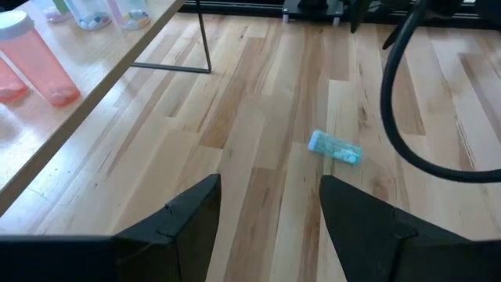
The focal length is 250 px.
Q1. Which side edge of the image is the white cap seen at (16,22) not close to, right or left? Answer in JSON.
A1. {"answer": "right"}

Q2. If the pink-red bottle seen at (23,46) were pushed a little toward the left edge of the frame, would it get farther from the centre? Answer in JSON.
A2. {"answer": "yes"}

